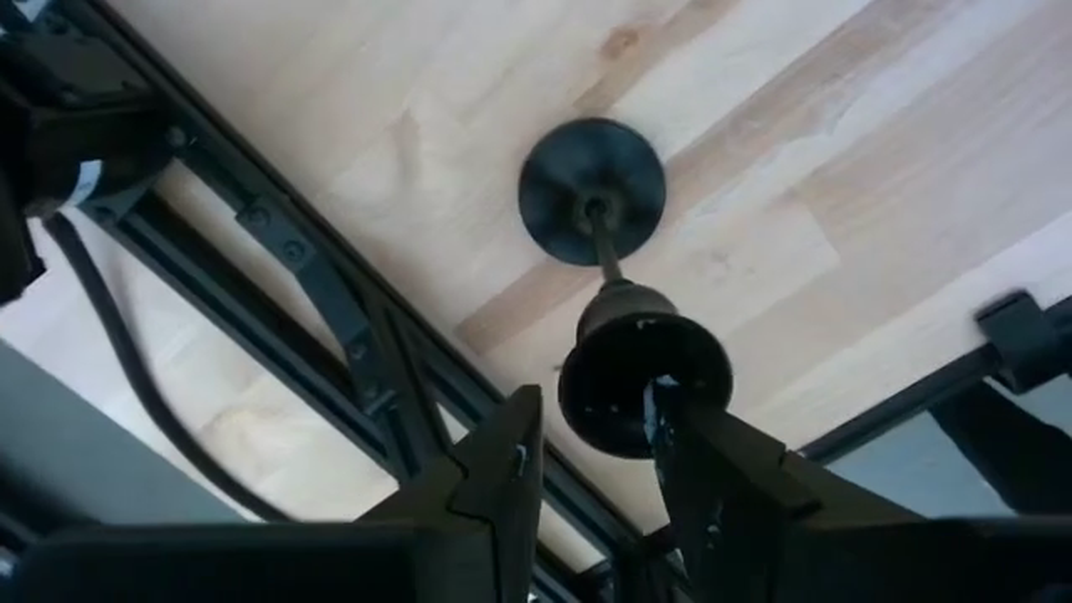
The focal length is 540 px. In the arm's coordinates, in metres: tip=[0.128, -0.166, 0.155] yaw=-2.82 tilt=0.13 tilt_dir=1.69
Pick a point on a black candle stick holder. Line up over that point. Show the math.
Black candle stick holder: at (590, 185)
Spot straight below the gripper: (590, 398)
Gap right in the image ≈ 0.008 m
Gap up in the image ≈ 0.003 m
Image right, in the arm's axes = (cos(yaw), sin(yaw)) = (cos(-2.82), sin(-2.82)) = (-0.949, -0.316)
Image up, in the arm's axes = (-sin(yaw), cos(yaw)) = (0.316, -0.949)
Move = gap right × image right + gap up × image up = 0.008 × (-0.949, -0.316) + 0.003 × (0.316, -0.949) = (-0.007, -0.005) m
Target = tip + move = (0.128, -0.166) + (-0.007, -0.005) = (0.121, -0.171) m
Length of the move = √((-0.007)² + (-0.005)²) = 0.009 m
Lined up before moving (within 0.02 m)? 0.009 < 0.02, so yes
